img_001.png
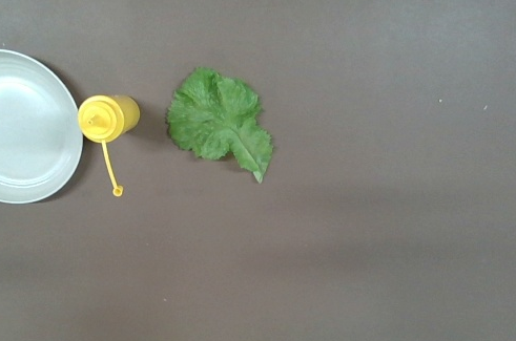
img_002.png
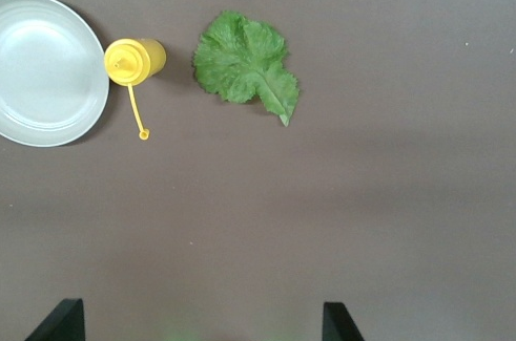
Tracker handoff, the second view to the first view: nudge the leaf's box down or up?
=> down
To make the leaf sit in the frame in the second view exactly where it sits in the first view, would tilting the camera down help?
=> no
